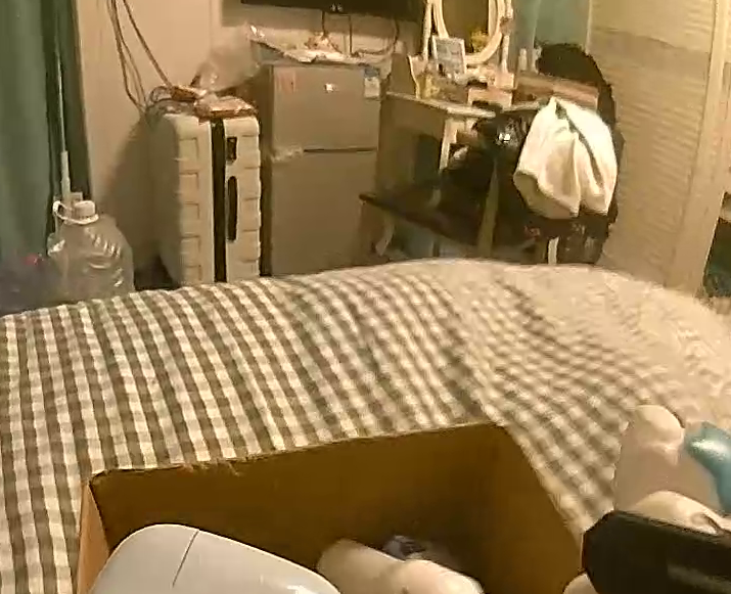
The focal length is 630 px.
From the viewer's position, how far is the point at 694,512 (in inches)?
4.43

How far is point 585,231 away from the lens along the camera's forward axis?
163.8cm

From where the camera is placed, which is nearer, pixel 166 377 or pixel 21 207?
pixel 166 377

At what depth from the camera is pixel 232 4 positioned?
2124 mm

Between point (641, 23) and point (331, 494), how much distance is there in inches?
118.63

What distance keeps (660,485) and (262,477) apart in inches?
8.01

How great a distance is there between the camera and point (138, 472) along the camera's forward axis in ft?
0.87

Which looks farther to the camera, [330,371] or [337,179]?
[337,179]

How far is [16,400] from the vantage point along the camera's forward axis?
0.43 meters

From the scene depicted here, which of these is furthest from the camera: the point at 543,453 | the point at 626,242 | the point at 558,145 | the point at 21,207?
the point at 626,242

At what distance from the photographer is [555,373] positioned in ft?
1.71

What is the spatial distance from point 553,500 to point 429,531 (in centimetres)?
9.0

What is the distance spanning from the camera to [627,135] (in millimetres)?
2786

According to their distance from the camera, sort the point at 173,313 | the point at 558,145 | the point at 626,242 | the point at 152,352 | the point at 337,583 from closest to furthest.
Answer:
1. the point at 337,583
2. the point at 152,352
3. the point at 173,313
4. the point at 558,145
5. the point at 626,242

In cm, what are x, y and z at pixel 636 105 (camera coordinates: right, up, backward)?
(130.5, 96.2, -270.5)

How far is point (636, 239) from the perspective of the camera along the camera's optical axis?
283.2cm

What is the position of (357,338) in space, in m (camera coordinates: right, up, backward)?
(-0.007, -0.036, -0.549)

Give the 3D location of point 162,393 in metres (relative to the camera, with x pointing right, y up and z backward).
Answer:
(-0.156, -0.072, -0.462)

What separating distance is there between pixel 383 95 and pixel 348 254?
670 mm

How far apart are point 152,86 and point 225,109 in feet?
1.40

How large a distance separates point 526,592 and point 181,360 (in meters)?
0.33

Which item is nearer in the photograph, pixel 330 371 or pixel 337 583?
pixel 337 583

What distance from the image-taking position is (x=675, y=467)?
130mm
